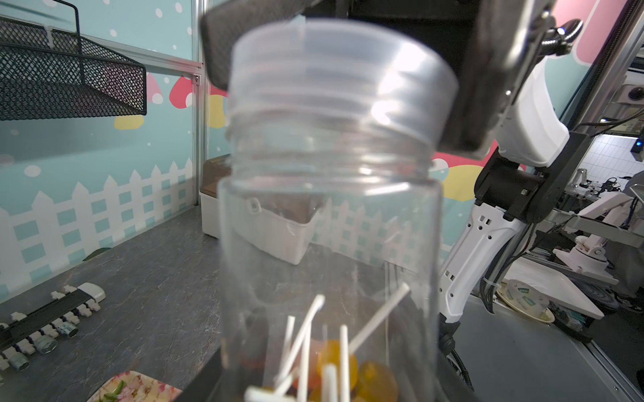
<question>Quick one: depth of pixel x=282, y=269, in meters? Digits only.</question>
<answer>0.057</answer>
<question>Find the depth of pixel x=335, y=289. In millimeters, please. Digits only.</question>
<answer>58</answer>
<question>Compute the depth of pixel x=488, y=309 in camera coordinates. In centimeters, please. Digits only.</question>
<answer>65.9</answer>
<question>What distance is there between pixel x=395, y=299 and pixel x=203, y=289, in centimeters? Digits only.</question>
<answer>57.1</answer>
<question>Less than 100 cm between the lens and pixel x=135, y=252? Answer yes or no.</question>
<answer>Yes.</answer>
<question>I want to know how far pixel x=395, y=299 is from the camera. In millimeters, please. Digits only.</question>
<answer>59</answer>
